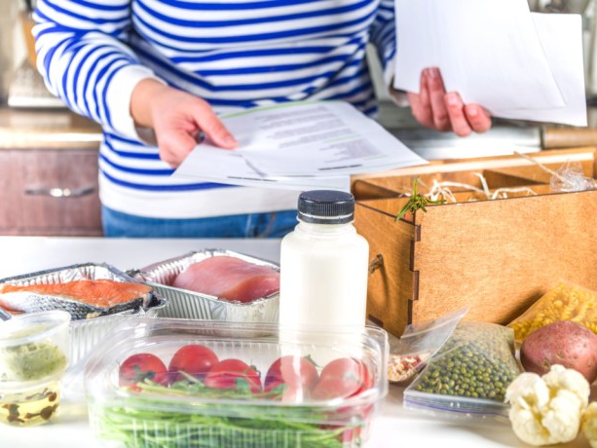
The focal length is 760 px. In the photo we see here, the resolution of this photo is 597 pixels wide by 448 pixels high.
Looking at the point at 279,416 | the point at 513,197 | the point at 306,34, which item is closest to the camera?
the point at 279,416

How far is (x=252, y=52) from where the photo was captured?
4.31ft

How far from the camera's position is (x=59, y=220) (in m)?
2.14

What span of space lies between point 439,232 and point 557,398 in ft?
0.78

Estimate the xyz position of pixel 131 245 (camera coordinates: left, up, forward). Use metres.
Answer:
(0.27, -0.04, 1.23)

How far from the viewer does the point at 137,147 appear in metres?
1.38

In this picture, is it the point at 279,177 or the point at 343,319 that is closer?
the point at 343,319

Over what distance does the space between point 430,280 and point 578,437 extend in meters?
0.23

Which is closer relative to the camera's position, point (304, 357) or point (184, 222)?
point (304, 357)

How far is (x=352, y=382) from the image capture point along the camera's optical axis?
63 centimetres

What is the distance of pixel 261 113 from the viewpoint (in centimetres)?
122

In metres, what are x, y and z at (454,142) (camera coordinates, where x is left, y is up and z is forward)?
(-0.43, 0.22, 2.10)

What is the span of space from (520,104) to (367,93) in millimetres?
445

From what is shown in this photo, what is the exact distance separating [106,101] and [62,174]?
968mm

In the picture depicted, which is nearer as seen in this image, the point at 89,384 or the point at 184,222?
the point at 89,384

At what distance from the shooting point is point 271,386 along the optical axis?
0.63 metres

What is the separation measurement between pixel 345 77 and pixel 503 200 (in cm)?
63

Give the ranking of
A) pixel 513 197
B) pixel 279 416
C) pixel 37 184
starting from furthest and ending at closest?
pixel 37 184 → pixel 513 197 → pixel 279 416

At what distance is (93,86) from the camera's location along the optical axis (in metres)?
1.20

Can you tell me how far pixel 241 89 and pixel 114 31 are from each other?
237 millimetres

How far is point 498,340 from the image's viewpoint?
789 mm

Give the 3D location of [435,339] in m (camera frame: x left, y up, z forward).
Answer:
(-0.14, -0.12, 0.77)

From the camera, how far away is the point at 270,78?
1.34 meters
